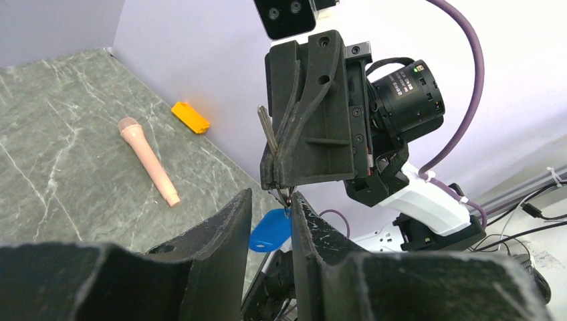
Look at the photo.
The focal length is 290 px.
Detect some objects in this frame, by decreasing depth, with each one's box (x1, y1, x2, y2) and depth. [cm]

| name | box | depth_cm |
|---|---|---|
| orange block | [171, 102, 210, 134] | 80.3 |
| pink microphone | [118, 117, 181, 207] | 65.2 |

